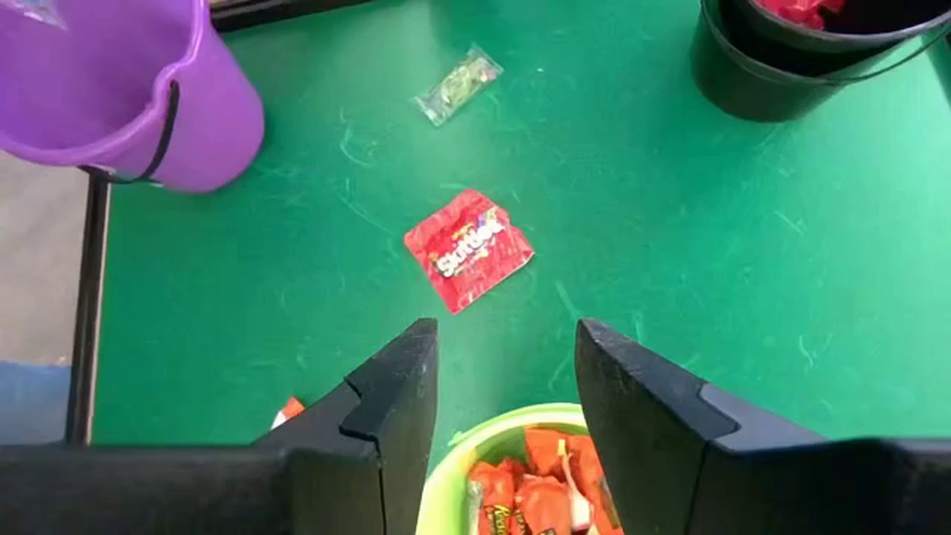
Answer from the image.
Which is more close to camera, the red packet at (470, 250) or the lime-green bowl? Answer in JSON. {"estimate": "lime-green bowl"}
How wide should I open the fingers to get around the red packet at (470, 250) (millimeters)? A rough figure will do. Answer in JSON. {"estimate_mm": 76}
Give me the direct distance from the lime-green bowl at (494, 440) to the red packet at (470, 250). Report lengths in millimeters. A rough figure will do. Answer in JSON. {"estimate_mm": 160}
